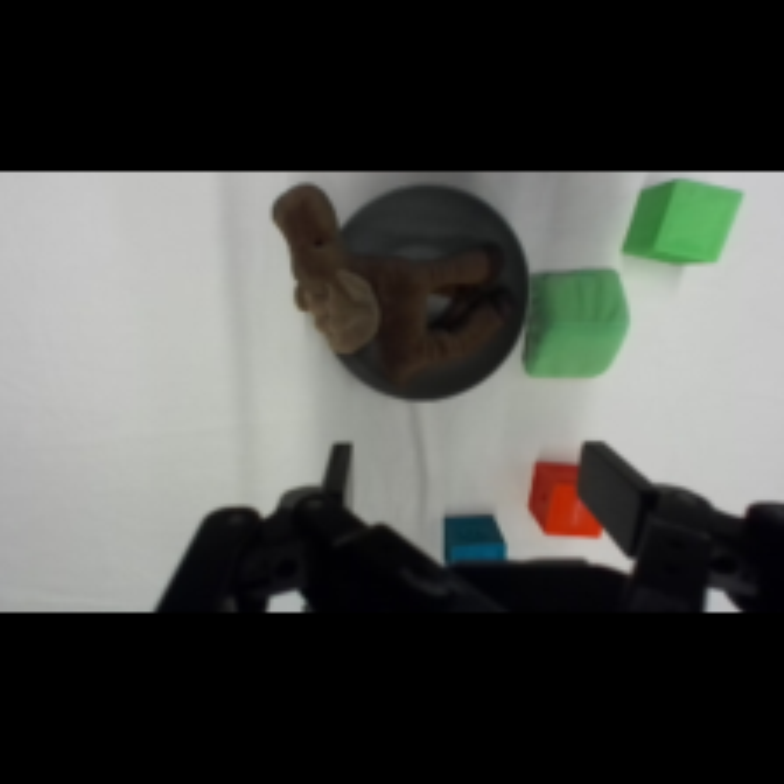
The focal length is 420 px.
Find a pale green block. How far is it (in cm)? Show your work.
Position in the image: (575, 323)
Edge pixels: (575, 271), (575, 376)
Size in the image = 376 - 271 = 105 px
Actual size ≈ 9.8 cm
Depth = focal length * actual size / size in the image = 420 * 9.8 / 105 = 39.2 cm
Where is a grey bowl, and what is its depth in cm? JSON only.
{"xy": [432, 218], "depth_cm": 36.5}
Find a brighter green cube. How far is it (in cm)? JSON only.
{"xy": [684, 222], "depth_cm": 34.6}
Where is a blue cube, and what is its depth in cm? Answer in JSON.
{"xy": [470, 537], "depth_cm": 43.2}
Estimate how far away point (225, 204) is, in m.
0.387
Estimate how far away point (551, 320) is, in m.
0.381
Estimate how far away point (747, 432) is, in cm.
45.1
